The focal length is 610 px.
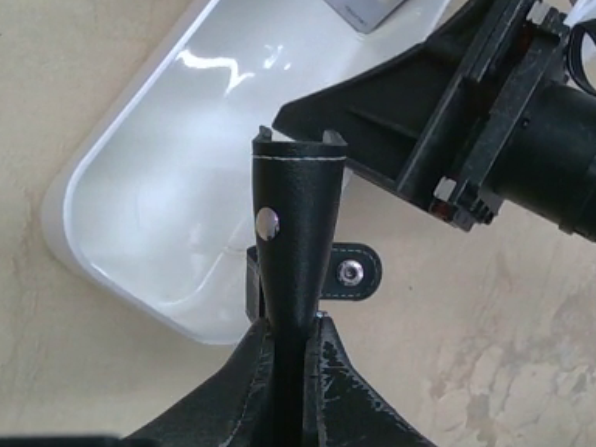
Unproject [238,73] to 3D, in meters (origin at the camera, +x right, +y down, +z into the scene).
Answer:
(-0.034, -0.086, 0.351)

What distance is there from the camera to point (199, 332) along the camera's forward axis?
327mm

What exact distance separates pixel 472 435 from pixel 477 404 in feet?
0.075

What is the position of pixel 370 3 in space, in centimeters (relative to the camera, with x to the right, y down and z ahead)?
(4.5, -13.8, 37.7)

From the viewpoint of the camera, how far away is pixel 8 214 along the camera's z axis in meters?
0.288

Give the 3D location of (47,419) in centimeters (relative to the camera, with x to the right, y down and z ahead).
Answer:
(-12.0, 9.4, 29.3)

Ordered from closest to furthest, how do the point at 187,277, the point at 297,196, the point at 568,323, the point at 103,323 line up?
the point at 297,196 < the point at 103,323 < the point at 187,277 < the point at 568,323

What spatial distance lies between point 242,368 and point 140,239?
0.225 meters

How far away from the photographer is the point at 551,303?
49.1 cm

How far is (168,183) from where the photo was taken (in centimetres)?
32.7

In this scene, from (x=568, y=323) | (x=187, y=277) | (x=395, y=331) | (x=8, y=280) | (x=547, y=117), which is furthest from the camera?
(x=568, y=323)

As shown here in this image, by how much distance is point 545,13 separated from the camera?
0.232m

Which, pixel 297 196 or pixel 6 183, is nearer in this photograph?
pixel 297 196

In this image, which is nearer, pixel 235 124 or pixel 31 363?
pixel 31 363

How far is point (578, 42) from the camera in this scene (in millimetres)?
245

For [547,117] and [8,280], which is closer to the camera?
[547,117]

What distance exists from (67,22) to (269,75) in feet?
0.372

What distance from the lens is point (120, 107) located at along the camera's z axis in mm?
298

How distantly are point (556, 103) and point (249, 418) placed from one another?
0.669 feet

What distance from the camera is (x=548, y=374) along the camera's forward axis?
1.592ft

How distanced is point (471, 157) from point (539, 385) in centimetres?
31.4

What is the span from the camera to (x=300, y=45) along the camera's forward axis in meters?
0.373

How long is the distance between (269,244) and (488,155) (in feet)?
0.471
